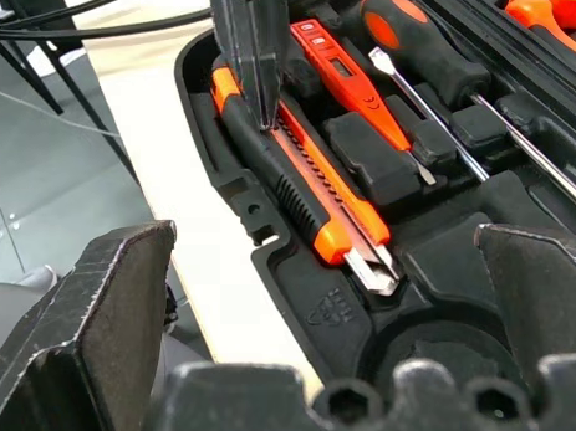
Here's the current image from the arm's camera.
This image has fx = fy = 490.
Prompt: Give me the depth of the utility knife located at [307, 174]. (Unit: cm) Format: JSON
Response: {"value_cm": 19.8}

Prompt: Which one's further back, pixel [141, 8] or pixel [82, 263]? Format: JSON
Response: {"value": "pixel [141, 8]"}

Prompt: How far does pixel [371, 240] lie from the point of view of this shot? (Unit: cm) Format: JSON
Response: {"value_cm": 18.2}

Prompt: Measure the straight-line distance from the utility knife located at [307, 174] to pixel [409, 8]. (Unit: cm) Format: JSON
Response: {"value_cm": 11.3}

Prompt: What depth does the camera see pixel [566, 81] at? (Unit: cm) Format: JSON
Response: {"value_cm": 20.6}

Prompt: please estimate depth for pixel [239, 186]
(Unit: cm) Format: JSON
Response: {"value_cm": 20.5}

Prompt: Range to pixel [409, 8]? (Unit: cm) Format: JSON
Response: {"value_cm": 24.7}

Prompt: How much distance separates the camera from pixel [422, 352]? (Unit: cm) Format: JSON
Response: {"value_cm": 16.1}

